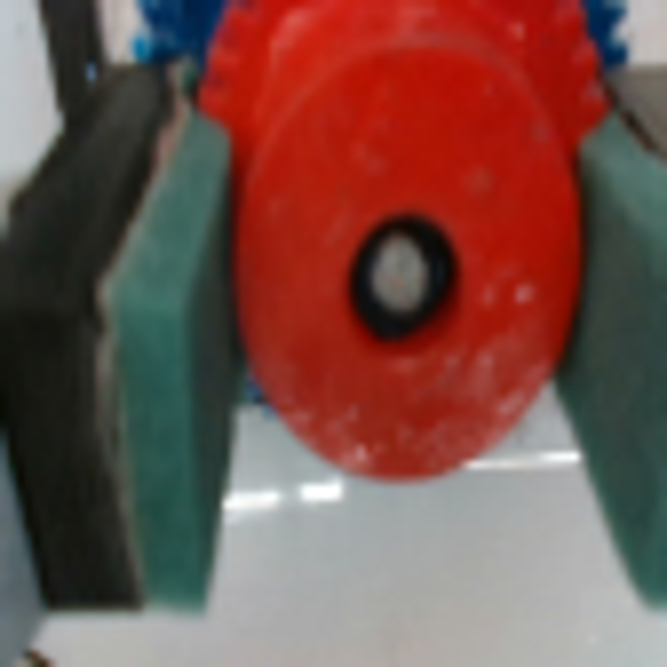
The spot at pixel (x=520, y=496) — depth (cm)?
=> around 29 centimeters
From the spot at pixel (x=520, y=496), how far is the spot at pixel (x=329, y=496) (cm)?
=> around 10 centimeters
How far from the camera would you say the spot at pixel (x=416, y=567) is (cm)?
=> around 30 centimeters
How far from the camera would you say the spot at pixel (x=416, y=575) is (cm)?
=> around 31 centimeters
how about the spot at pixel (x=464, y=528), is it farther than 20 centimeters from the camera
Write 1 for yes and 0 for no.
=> 1
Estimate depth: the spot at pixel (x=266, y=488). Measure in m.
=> around 0.30 meters
